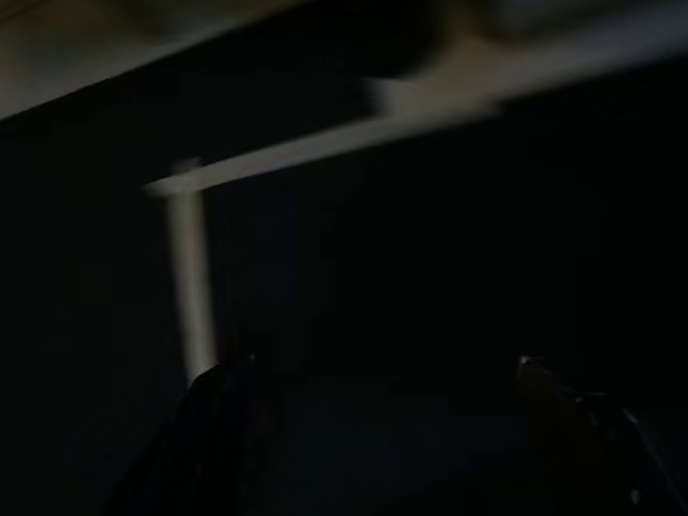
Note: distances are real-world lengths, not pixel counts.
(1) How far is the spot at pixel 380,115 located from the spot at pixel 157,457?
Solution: 0.574 m.
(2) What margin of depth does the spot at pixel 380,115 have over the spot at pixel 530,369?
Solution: 0.494 m.
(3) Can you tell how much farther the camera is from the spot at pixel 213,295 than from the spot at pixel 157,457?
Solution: 0.563 m.
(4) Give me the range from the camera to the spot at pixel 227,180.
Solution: 0.657 m.
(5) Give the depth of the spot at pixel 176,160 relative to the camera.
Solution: 0.690 m.
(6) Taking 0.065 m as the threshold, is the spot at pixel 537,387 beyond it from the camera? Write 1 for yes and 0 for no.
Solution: 1
